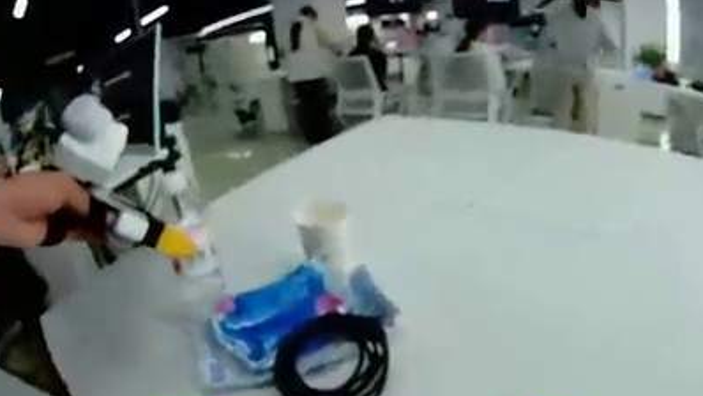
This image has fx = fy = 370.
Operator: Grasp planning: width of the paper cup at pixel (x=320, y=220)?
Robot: Probably around 5.6 centimeters.
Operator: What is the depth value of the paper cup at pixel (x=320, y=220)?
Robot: That's 47.1 centimeters.
